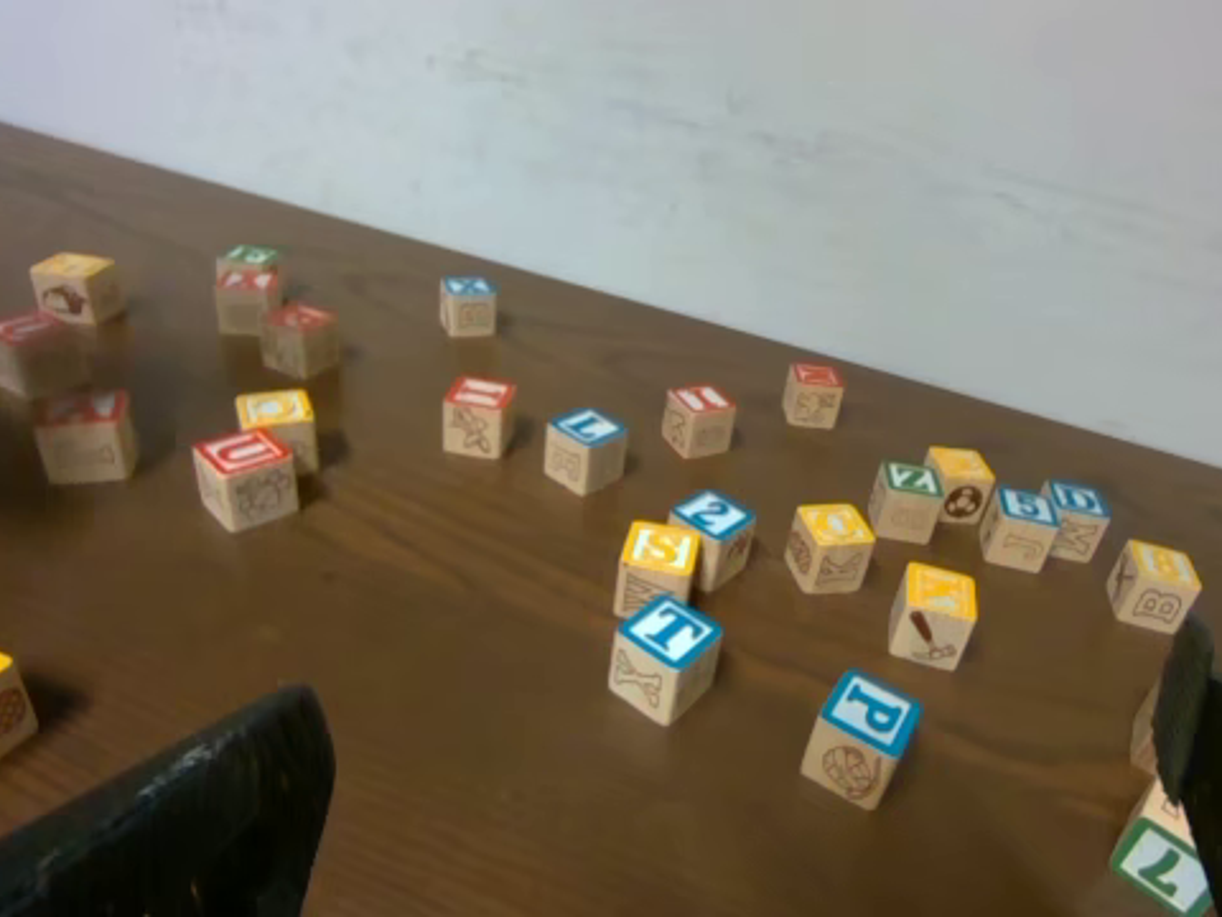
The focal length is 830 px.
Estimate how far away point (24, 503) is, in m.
0.345
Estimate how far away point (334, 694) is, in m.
0.292
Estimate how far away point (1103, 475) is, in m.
0.548
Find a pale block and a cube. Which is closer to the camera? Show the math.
Pale block: pixel (1157, 584), depth ≈ 40.3 cm
Cube: pixel (670, 638), depth ≈ 30.2 cm
Depths: 30.2 < 40.3
Closer: cube
